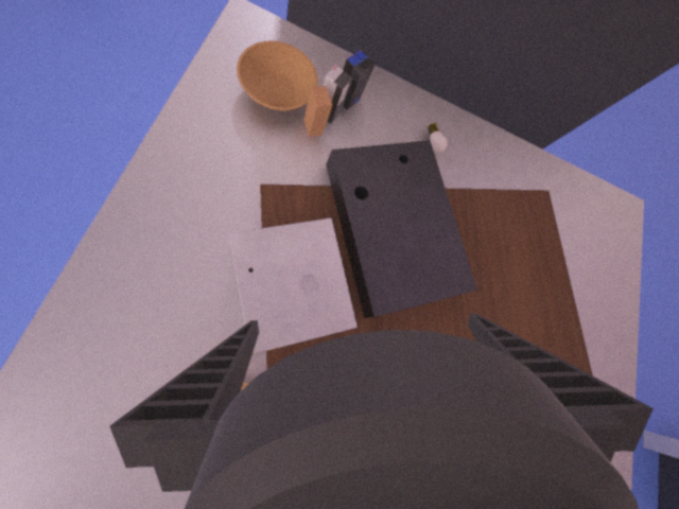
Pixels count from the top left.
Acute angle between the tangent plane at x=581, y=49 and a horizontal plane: 90 degrees
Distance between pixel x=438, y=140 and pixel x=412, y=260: 18.2 centimeters
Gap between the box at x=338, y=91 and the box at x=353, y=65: 1.2 centimeters
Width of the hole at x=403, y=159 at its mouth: 1.3 centimeters
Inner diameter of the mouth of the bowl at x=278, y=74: 9.1 centimeters
